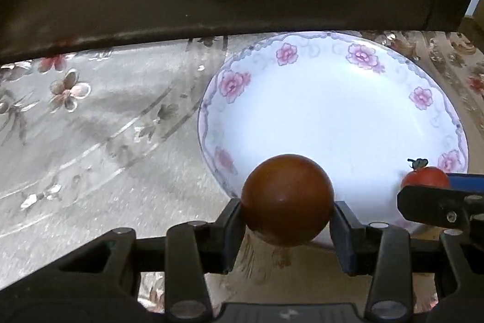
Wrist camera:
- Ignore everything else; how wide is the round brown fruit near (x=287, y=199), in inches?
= 1.5
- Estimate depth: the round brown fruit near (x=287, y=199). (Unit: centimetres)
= 12.9
